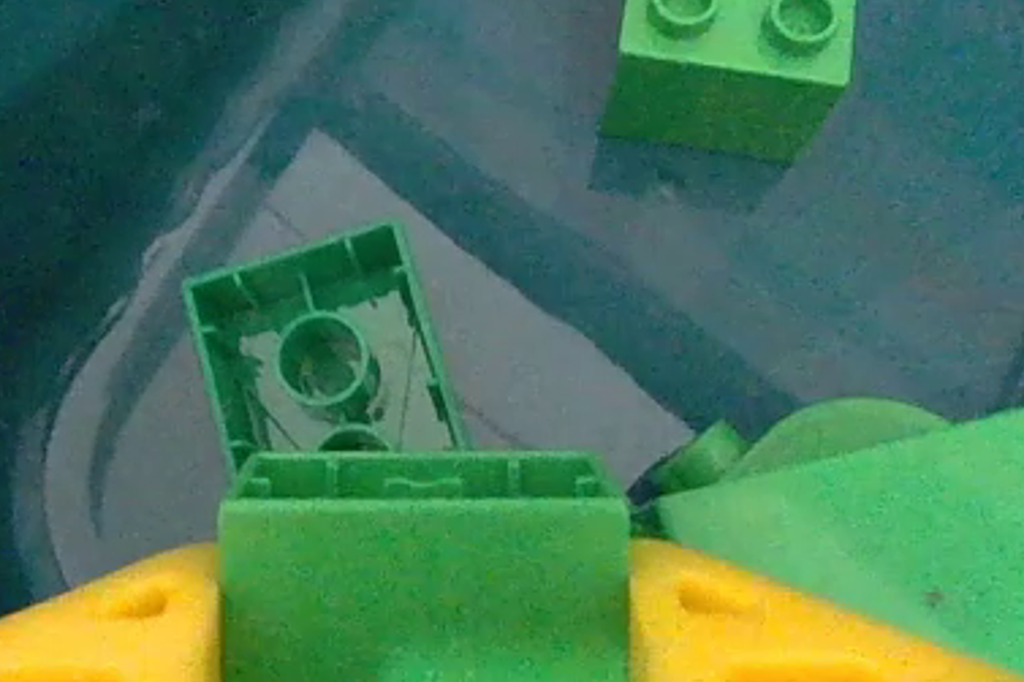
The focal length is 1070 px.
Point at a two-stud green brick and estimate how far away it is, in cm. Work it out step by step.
Pixel: (734, 50)
Edge pixels: (619, 35), (850, 73)
Apparent size = √((850 − 619)² + (73 − 35)²) = 234 px
True size ≈ 3.1 cm
Depth = focal length × true size ÷ apparent size = 1070 × 3.1 ÷ 234 = 14.2 cm
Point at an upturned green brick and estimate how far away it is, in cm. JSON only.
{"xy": [327, 351], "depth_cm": 15.0}
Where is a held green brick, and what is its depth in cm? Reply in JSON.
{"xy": [422, 623], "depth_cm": 8.0}
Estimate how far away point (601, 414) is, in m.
0.159
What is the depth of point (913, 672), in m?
0.068
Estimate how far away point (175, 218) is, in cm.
17.4
